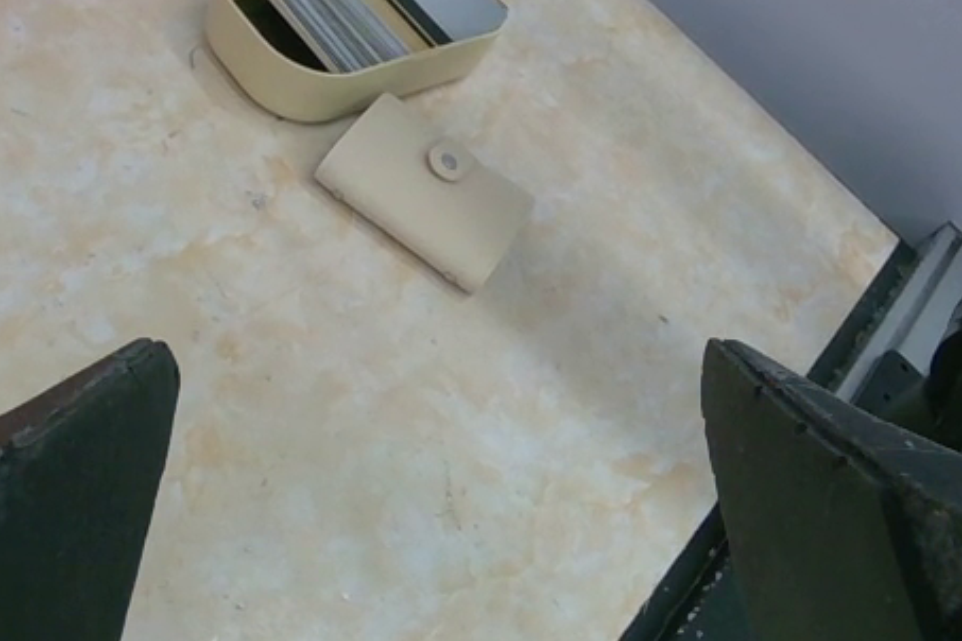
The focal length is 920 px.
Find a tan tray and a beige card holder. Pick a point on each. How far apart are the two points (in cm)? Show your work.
Tan tray: at (311, 94), depth ≈ 48.1 cm
Beige card holder: at (404, 172), depth ≈ 48.4 cm
Gap across the image ≈ 6.4 cm
Depth gap = 48.4 − 48.1 = 0.3 cm
Distance = √(gap across the image² + depth gap²) = √(6.4² + 0.3²) = 6.4 cm
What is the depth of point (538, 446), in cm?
44.9
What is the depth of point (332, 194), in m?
0.485
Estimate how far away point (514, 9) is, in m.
0.673
